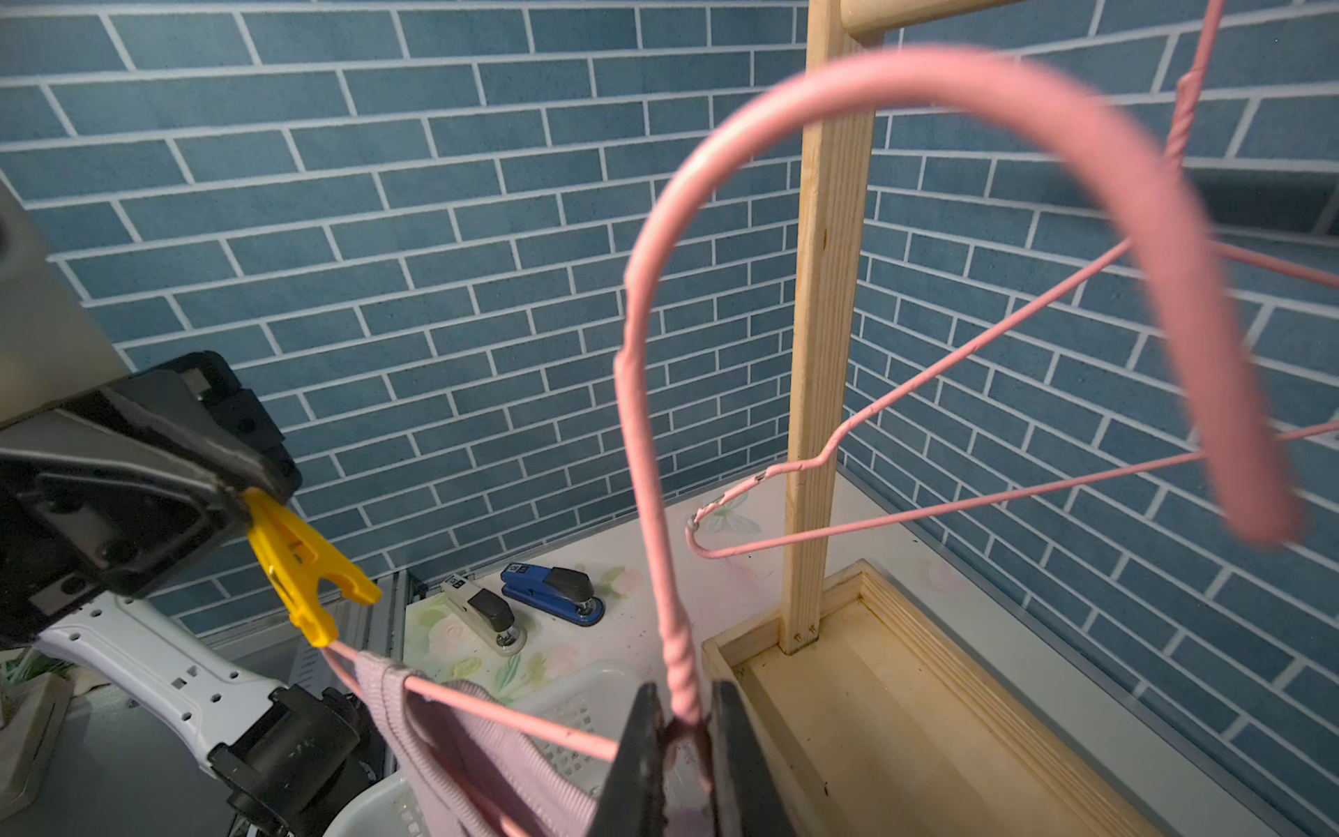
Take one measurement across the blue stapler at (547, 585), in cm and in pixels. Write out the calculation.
True span ≈ 14.9 cm
Endpoints: (504, 568), (604, 608)
Span in the image = √((604 − 504)² + (608 − 568)²) = 108 px
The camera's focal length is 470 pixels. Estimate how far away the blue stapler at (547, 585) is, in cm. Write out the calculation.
Depth = focal length × true span ÷ span in the image = 470 × 14.9 ÷ 108 = 64.8 cm
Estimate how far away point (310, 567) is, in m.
0.168
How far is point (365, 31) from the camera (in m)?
0.451
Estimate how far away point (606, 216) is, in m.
0.617
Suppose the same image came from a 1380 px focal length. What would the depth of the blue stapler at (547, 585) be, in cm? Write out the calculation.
Depth = focal length × true span ÷ span in the image = 1380 × 14.9 ÷ 108 = 190.4 cm
